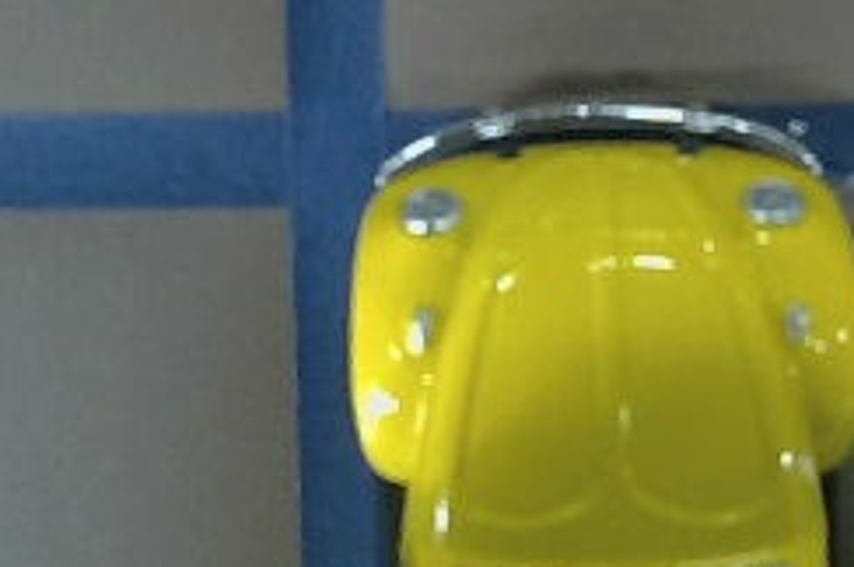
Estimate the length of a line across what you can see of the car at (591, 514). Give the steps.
True size ≈ 3.6 cm
Opposite edges: (400, 514), (827, 514)
Apparent size = 827 − 400 = 427 px
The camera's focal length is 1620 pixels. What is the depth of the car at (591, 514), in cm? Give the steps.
Distance = focal length × true size / apparent size = 1620 × 3.6 / 427 = 13.7 cm
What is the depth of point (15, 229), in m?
0.17
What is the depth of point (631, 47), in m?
0.17
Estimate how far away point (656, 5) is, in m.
0.17
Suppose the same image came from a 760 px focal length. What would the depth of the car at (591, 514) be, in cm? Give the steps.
Distance = focal length × true size / apparent size = 760 × 3.6 / 427 = 6.4 cm
